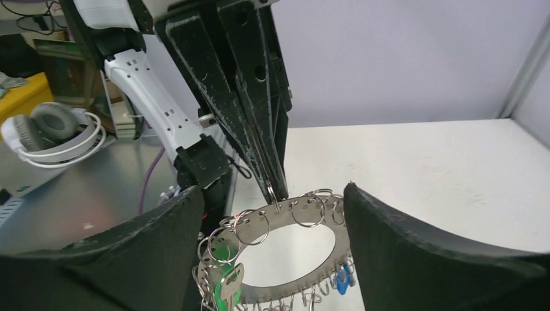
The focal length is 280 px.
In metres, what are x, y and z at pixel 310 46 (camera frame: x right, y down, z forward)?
(0.084, -0.264, 0.660)

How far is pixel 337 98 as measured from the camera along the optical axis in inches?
29.37

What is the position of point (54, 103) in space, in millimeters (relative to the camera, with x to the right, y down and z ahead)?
(-574, -142, 721)

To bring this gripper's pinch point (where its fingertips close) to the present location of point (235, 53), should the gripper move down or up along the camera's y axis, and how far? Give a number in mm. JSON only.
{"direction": "up", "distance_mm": 79}

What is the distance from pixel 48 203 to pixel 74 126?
0.777 feet

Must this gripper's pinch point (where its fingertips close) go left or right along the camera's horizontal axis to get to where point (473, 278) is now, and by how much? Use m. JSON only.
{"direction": "right", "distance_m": 0.039}

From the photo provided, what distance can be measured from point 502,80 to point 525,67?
4.8 cm

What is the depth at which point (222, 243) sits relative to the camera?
17.5cm

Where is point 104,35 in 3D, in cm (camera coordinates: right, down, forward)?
(-27.3, -19.5, 44.1)

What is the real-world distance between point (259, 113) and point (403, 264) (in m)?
0.122

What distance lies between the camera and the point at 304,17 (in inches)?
24.40

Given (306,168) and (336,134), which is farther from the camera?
(336,134)

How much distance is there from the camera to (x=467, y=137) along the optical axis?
663 millimetres

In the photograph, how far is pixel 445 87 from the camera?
0.712m

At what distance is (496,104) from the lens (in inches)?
29.02

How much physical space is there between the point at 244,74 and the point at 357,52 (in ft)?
1.893

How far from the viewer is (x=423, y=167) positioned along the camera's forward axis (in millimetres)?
596

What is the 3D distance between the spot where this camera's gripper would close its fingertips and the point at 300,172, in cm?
46.9

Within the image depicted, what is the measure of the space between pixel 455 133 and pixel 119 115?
85.5 centimetres

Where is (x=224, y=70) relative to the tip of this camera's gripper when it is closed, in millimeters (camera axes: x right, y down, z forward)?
(-30, -71, 22)

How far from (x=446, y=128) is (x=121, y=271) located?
784 millimetres

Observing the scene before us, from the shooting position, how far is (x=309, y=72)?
70.4cm

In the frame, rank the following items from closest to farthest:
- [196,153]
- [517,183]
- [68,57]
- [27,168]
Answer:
[196,153]
[517,183]
[27,168]
[68,57]

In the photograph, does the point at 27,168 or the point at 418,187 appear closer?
the point at 418,187

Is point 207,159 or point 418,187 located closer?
point 207,159

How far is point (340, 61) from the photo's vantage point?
68.2cm

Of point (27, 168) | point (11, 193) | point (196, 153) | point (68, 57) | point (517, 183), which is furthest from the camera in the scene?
point (68, 57)
